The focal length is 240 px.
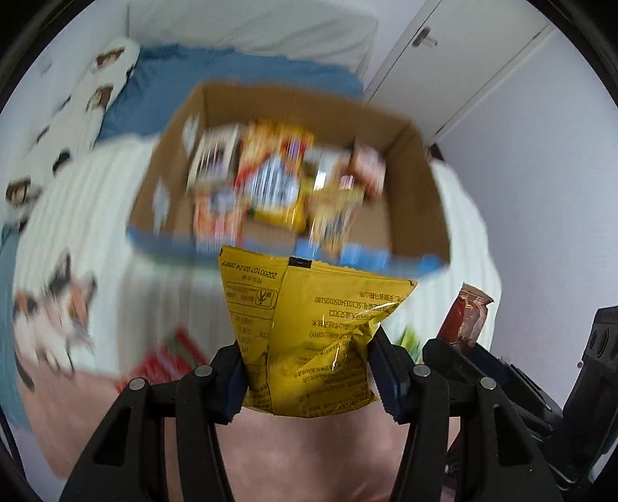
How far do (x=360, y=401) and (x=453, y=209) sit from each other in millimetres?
438

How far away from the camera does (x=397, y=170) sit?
347 mm

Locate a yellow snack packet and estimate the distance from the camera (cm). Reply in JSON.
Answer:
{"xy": [309, 328], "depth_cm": 8.9}

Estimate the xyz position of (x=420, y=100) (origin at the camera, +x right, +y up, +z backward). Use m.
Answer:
(0.885, 1.294, -1.440)

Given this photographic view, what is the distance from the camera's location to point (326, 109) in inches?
12.66

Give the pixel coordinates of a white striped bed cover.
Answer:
(89, 216)

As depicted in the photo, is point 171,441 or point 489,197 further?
point 489,197

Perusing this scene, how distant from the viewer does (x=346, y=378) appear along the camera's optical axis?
95 mm

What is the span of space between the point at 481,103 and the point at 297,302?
2270mm

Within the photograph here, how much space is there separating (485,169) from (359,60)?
1.239 m

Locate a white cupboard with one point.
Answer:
(464, 58)

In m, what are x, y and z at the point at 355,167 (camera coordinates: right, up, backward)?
(0.067, 0.138, -0.330)

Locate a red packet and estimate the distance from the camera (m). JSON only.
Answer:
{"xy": [170, 355], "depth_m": 0.237}

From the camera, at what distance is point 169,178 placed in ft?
0.873

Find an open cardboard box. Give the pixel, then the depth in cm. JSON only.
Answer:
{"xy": [421, 162], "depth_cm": 29.1}

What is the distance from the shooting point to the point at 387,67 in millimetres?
1196

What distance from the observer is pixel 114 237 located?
0.803 ft

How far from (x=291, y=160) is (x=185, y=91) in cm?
93.0

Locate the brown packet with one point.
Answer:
[466, 321]

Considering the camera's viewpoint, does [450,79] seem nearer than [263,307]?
No

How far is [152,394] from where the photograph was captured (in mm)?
62

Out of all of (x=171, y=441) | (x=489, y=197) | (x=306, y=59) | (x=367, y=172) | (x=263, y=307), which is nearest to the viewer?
(x=263, y=307)

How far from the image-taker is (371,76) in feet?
4.213
